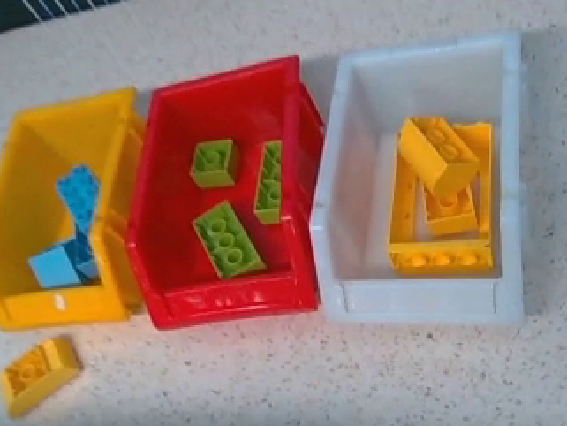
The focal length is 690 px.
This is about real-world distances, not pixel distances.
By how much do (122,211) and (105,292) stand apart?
6.0 centimetres

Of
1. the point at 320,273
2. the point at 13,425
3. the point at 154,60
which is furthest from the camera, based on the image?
the point at 154,60

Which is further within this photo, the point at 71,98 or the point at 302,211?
the point at 71,98

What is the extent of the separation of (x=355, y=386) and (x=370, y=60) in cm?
21.7

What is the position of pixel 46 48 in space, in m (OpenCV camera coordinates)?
(-0.261, -0.180, 0.777)

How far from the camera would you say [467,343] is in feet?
1.389

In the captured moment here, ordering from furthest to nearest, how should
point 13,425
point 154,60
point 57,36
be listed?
point 57,36 > point 154,60 > point 13,425

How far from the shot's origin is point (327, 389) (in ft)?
1.443

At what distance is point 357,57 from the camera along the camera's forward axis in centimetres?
47.9

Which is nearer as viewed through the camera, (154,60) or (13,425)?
(13,425)

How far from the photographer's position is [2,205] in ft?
1.802

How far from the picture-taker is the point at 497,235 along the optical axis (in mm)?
436

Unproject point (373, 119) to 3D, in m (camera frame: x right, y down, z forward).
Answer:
(0.066, -0.067, 0.507)

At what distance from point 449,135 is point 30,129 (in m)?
0.347

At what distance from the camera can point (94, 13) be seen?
30.65 inches

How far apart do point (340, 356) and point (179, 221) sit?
168 millimetres

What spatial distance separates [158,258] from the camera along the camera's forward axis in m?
0.489

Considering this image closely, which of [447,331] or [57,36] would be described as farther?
[57,36]

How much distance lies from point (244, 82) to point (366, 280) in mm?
172

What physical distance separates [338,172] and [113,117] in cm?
22.3

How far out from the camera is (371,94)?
0.495 meters

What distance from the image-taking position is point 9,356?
55.4 cm

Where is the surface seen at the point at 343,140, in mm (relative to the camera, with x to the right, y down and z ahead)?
(39, -46, 453)
